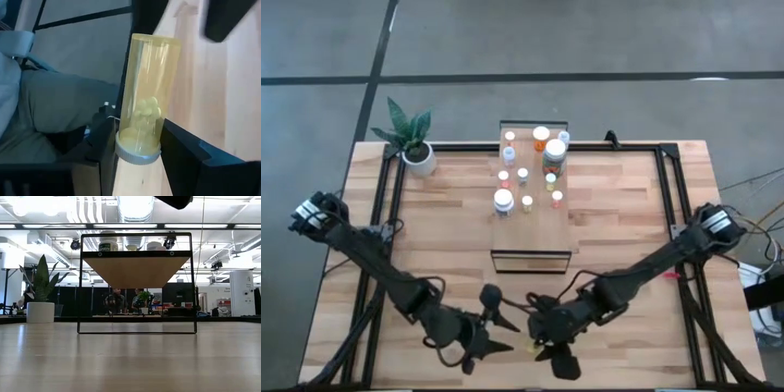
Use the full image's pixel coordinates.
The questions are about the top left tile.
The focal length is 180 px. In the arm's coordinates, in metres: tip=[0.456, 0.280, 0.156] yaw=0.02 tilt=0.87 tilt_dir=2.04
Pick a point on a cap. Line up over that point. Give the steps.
Cap: at (138, 142)
Going straight down, the gripper lands at: (140, 127)
Error right in the picture ≈ 0.005 m
Error up in the picture ≈ -0.011 m
Picture right, in the arm's axes = (cos(yaw), sin(yaw)) = (cos(0.02), sin(0.02)) = (1.000, 0.020)
Picture up, in the arm's axes = (-sin(yaw), cos(yaw)) = (-0.020, 1.000)
Move = error right × picture right + error up × picture up = 0.005 × (1.000, 0.020) + (-0.011) × (-0.020, 1.000) = (0.005, -0.011) m
New position = tip + move = (0.456, 0.280) + (0.005, -0.011) = (0.461, 0.269) m
Distance to move = √(0.005² + (-0.011)²) = 0.012 m
Lined up already (within 0.02 m)? 0.012 < 0.02, so yes
